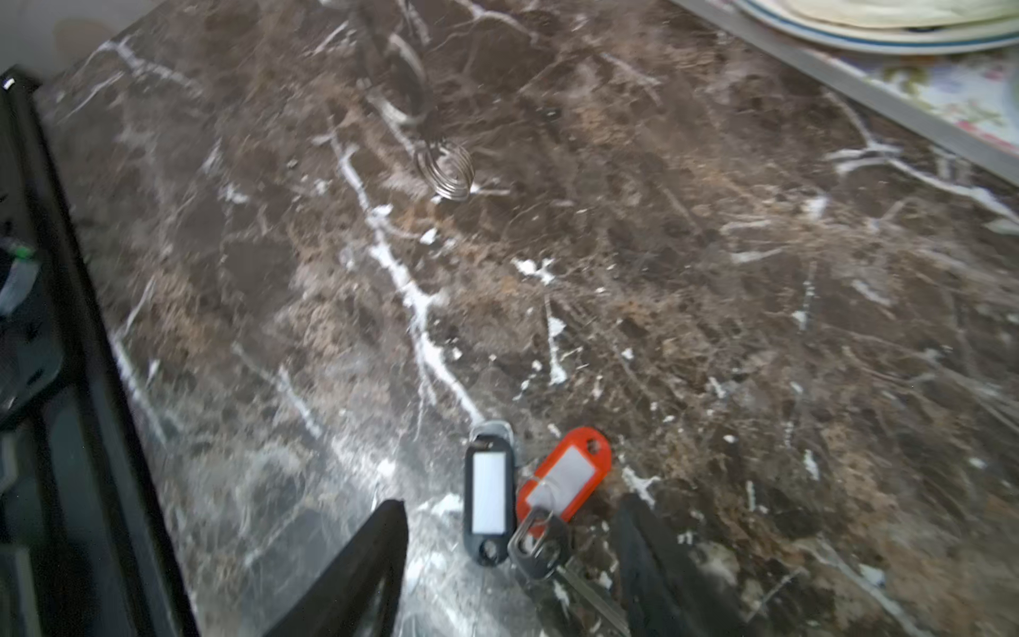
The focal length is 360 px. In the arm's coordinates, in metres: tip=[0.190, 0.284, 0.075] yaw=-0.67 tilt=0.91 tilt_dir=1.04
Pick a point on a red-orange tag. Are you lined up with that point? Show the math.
Red-orange tag: pixel (575, 467)
Going straight down, the gripper lands at: (531, 506)
Error right in the picture: about 0.019 m
Error up in the picture: about 0.014 m
Picture right, in the arm's axes = (cos(yaw), sin(yaw)) = (cos(-0.67), sin(-0.67)) = (0.784, -0.621)
Picture up, in the arm's axes = (-sin(yaw), cos(yaw)) = (0.621, 0.784)
Move = error right * picture right + error up * picture up = 0.019 * (0.784, -0.621) + 0.014 * (0.621, 0.784) = (0.024, -0.001) m
Target = tip + move = (0.190, 0.284) + (0.024, -0.001) = (0.214, 0.283) m
Length of the move = sqrt(0.024^2 + (-0.001)^2) = 0.024 m
Lined up (within 0.02 m)? 0.024 >= 0.02, so no
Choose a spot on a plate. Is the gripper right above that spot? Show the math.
Plate: pixel (861, 38)
Going straight down, the gripper lands at: (531, 506)
Error right in the picture: about 0.179 m
Error up in the picture: about 0.203 m
Picture right, in the arm's axes = (cos(yaw), sin(yaw)) = (cos(-0.67), sin(-0.67)) = (0.784, -0.621)
Picture up, in the arm's axes = (-sin(yaw), cos(yaw)) = (0.621, 0.784)
Move = error right * picture right + error up * picture up = 0.179 * (0.784, -0.621) + 0.203 * (0.621, 0.784) = (0.266, 0.048) m
Target = tip + move = (0.190, 0.284) + (0.266, 0.048) = (0.456, 0.332) m
Length of the move = sqrt(0.266^2 + 0.048^2) = 0.270 m
Lined up (within 0.02 m)? 0.270 >= 0.02, so no
